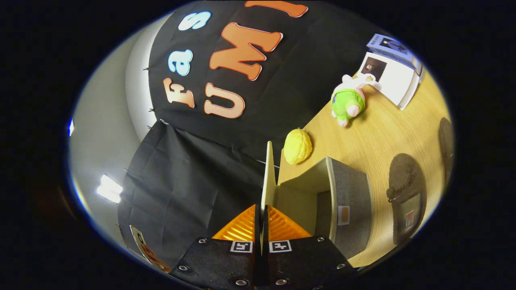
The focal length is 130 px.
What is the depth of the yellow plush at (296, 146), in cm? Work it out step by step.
Real span ~ 13.9 cm
Endpoints: (283, 150), (311, 142)
Span in pixels = sqrt((311 - 283)**2 + (150 - 142)**2) = 29 px
Depth = focal length * real span / span in pixels = 130 * 13.9 / 29 = 62.3 cm
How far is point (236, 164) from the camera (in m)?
1.131
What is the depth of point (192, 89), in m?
0.743
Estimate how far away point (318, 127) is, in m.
0.614
